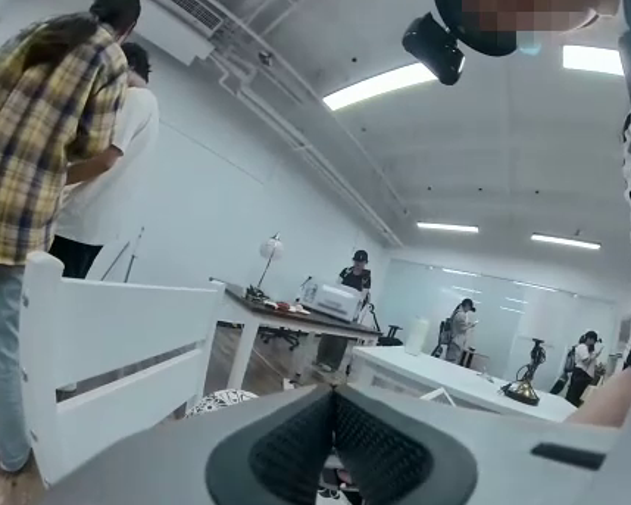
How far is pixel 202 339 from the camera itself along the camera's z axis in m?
0.394

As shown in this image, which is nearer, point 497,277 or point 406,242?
point 497,277

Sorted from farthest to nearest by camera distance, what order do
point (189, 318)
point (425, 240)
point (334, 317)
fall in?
point (425, 240)
point (334, 317)
point (189, 318)

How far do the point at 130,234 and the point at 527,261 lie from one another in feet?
21.684

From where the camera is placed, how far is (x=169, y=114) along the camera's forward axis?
2.196 metres

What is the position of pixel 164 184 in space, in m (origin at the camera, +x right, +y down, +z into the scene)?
(-1.750, -0.810, 2.314)

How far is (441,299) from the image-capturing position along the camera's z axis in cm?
438.7

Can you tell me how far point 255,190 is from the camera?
10.296 ft

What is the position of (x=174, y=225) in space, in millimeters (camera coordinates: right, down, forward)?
(-1682, -341, 2455)

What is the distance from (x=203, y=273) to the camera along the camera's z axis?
2755 millimetres

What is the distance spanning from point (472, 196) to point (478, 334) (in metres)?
2.844

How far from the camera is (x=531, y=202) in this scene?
3.061m

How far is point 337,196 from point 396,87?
8.734ft

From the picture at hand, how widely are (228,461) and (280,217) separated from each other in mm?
3507

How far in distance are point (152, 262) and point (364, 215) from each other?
3.798 m

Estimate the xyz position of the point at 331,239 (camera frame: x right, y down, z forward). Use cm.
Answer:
(31.0, -26.2, 431.0)

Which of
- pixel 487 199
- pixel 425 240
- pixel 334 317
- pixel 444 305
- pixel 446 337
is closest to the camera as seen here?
pixel 334 317

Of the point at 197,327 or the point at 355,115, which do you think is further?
the point at 355,115

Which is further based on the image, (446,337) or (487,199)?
(487,199)

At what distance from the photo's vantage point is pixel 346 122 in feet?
11.447

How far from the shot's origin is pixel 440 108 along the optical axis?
2500mm

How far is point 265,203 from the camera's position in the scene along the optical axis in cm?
327.6

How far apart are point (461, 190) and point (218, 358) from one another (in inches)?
193.99
